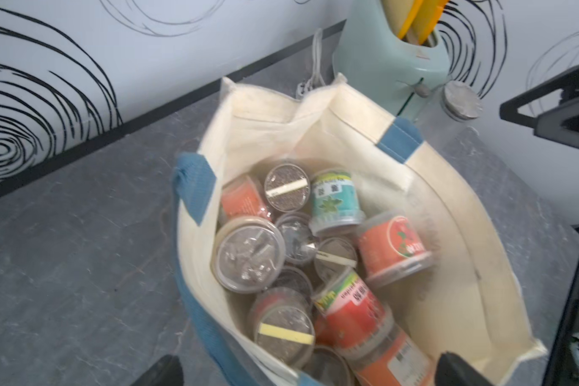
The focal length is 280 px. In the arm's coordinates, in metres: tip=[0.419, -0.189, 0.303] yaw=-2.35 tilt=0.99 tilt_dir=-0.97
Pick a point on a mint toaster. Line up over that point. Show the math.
Mint toaster: at (392, 51)
Where the gripper would land: (273, 368)
Gap right in the picture ≈ 0.163 m
Gap up in the picture ≈ 0.386 m
Picture right, in the arm's axes = (cos(yaw), sin(yaw)) = (cos(-2.35), sin(-2.35)) = (-0.703, -0.711)
Picture up, in the arm's axes = (-sin(yaw), cos(yaw)) = (0.711, -0.703)
Move = gap right · picture right + gap up · picture up = 0.163 · (-0.703, -0.711) + 0.386 · (0.711, -0.703) = (0.160, -0.387) m
Target = tip + move = (0.419, -0.189) + (0.160, -0.387) = (0.579, -0.576) m
Distance to move = √(0.160² + (-0.387)²) = 0.419 m
Lined up to begin with (within 0.02 m)? 0.419 ≥ 0.02, so no
